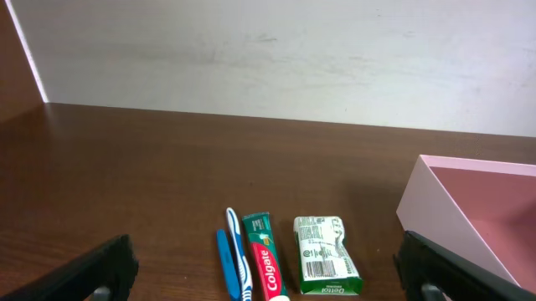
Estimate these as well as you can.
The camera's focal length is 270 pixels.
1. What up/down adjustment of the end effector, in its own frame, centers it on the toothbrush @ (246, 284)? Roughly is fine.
Down: 6 inches
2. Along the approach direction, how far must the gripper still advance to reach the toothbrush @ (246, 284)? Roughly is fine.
4 inches
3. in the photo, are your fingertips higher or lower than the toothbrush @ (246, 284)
Higher
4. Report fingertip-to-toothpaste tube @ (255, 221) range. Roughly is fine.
9 inches
